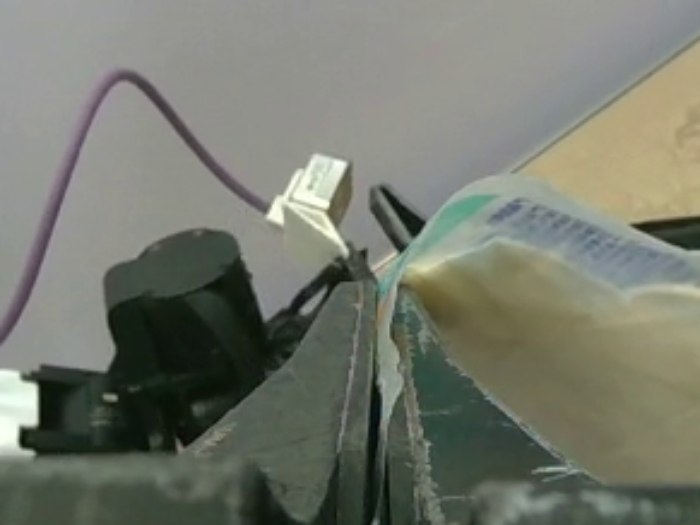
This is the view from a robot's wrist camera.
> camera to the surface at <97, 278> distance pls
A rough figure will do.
78 cm, roughly.
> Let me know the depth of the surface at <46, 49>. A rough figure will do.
Roughly 69 cm from the viewpoint.
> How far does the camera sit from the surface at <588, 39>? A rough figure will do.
Depth: 86 cm.
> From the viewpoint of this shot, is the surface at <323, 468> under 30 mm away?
No
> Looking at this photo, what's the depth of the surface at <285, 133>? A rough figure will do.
79 cm or so.
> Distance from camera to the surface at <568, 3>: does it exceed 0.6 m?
Yes
